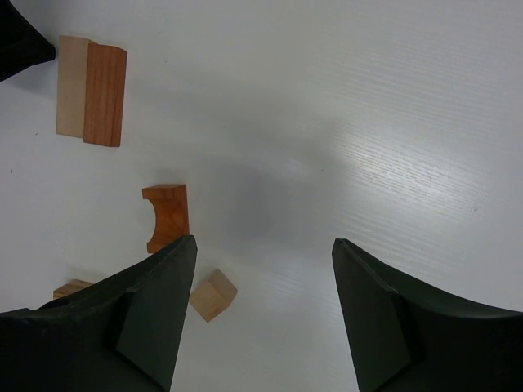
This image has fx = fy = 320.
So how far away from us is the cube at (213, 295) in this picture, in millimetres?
286 mm

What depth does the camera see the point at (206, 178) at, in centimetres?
30.0 cm

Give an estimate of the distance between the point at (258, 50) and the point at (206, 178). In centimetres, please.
12.2 cm

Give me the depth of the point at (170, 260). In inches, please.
4.4 in

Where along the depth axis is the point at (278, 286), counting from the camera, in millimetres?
305 mm

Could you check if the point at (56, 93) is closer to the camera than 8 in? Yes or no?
no

